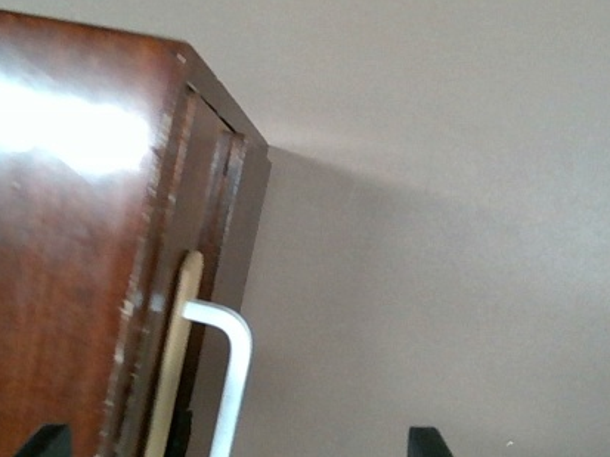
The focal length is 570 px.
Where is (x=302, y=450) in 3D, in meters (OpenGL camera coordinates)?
(-0.002, -0.152, -0.387)

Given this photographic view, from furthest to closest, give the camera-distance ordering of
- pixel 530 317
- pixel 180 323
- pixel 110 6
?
pixel 110 6 > pixel 530 317 > pixel 180 323

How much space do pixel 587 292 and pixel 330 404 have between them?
0.183 metres

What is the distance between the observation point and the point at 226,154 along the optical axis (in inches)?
10.56

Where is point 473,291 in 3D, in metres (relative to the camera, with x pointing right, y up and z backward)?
(0.110, -0.041, -0.382)

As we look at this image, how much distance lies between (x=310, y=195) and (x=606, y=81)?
0.204 m

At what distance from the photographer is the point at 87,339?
7.23 inches

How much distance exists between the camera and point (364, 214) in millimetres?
388

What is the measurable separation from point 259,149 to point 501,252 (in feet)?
0.569

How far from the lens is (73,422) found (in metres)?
0.183

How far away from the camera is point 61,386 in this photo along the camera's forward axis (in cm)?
18.4

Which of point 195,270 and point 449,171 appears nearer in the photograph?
point 195,270

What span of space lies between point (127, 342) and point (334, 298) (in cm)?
21.6

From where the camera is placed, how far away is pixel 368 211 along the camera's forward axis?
0.388 m

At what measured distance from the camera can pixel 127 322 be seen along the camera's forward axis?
18.5 centimetres

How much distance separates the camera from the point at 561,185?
380mm

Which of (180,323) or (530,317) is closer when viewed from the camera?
(180,323)

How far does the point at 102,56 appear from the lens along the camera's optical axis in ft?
0.608

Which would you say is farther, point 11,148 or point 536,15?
point 536,15

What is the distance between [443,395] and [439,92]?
0.202 metres

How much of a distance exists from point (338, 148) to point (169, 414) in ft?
0.709

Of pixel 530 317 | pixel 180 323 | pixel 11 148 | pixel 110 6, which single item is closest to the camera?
pixel 11 148

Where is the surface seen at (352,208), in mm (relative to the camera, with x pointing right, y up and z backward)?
(31, 13, -389)
